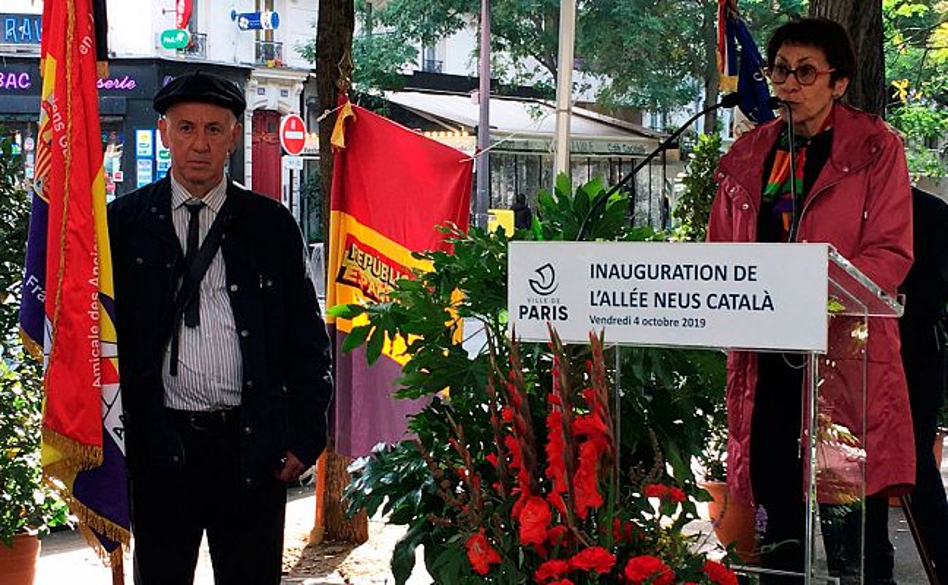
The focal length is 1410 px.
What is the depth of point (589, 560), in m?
2.719
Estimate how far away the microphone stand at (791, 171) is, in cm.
349.5
